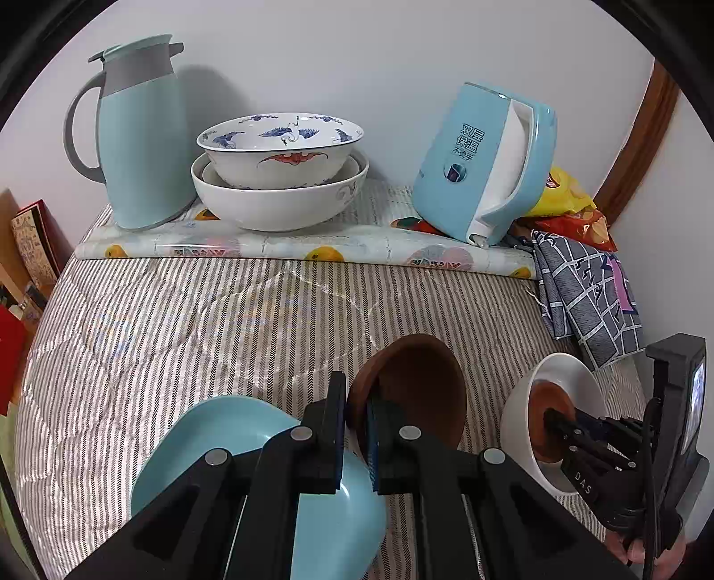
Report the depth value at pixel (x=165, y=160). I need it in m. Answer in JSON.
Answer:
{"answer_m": 0.220}
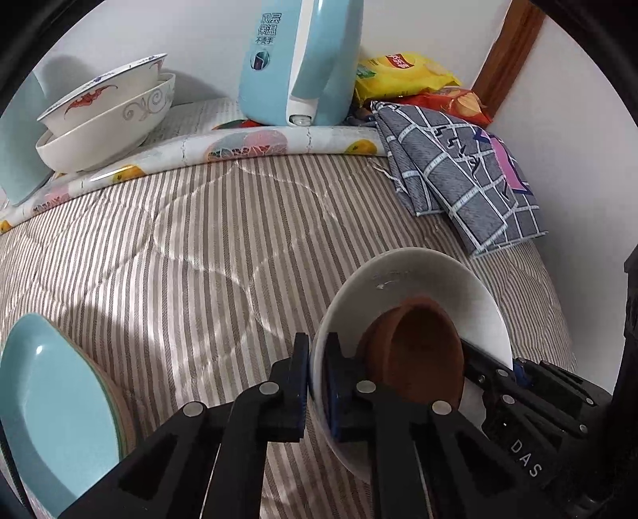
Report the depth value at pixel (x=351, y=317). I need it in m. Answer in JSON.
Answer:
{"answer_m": 0.128}
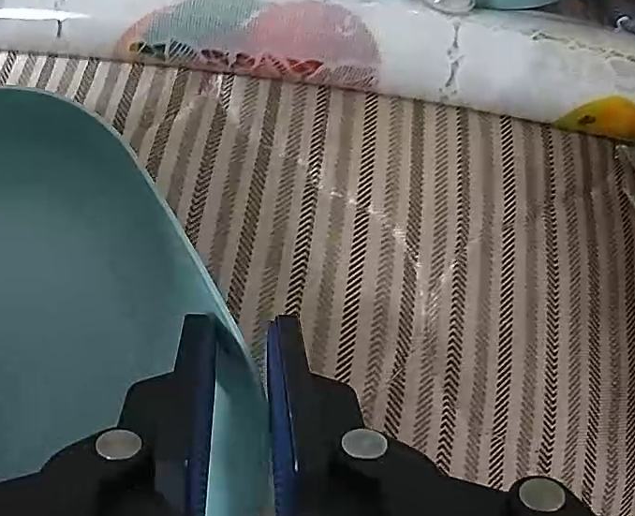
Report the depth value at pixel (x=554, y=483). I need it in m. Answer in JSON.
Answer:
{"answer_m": 0.073}
